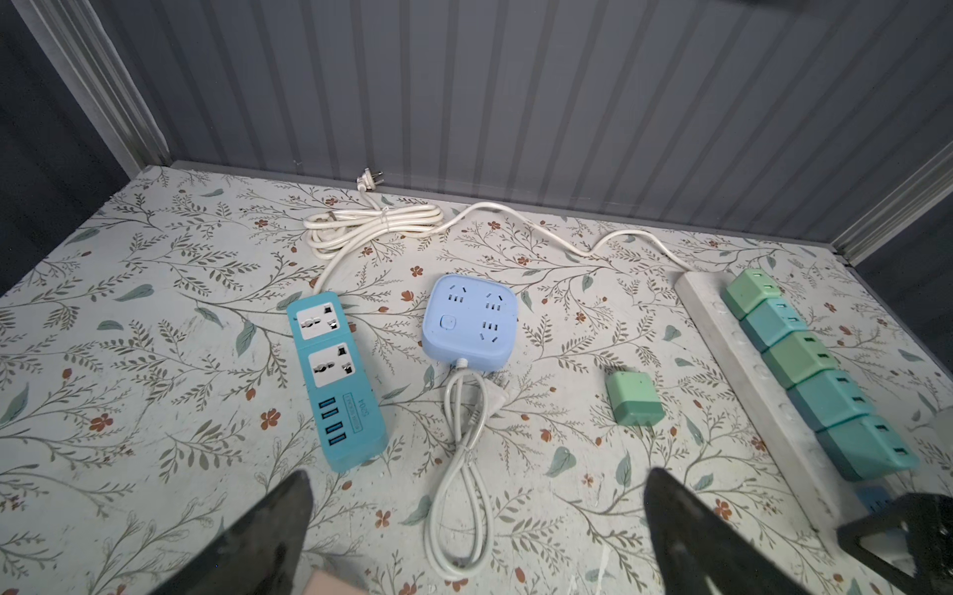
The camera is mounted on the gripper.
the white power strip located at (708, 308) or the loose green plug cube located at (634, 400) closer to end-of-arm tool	loose green plug cube
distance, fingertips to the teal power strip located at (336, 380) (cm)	24
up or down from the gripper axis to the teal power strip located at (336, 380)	down
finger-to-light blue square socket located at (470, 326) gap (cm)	26
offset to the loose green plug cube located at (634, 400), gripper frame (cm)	16 to the right, 14 down, 19 forward
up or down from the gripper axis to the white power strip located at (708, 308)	down
